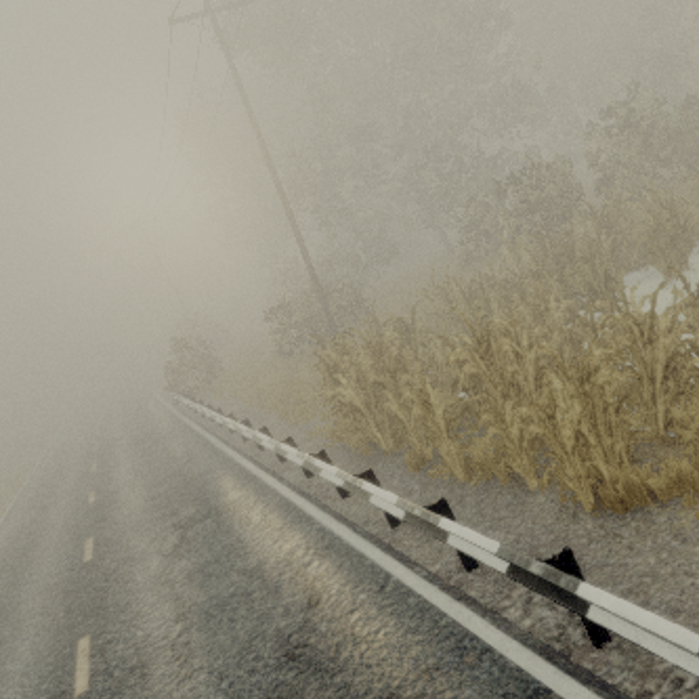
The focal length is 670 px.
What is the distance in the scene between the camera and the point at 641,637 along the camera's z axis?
365 centimetres

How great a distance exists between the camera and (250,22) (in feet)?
99.1

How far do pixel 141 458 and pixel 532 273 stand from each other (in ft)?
45.3

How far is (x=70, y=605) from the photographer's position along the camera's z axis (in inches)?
440

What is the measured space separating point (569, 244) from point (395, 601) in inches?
474

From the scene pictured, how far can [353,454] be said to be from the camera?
491 inches

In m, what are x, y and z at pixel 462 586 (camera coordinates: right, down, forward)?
(1.15, 2.39, 6.39)

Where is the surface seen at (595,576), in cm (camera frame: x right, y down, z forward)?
(220, 203, 559)

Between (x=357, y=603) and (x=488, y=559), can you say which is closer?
(x=488, y=559)

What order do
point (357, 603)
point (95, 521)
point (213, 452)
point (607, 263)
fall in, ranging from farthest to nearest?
point (213, 452) > point (95, 521) > point (607, 263) > point (357, 603)

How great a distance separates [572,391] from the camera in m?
6.62

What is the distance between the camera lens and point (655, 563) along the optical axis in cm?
534

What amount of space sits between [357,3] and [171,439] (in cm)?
2198

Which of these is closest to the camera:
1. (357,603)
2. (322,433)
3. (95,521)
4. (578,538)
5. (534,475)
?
(578,538)

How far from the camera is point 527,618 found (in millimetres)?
5425

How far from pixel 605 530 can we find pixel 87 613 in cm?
810

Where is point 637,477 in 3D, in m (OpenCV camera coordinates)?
(2.75, 1.22, 6.04)

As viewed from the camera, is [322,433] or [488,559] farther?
[322,433]

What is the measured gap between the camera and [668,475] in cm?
612

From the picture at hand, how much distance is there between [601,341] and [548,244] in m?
6.37

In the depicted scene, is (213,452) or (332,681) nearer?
(332,681)

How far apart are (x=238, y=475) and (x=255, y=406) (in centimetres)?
846
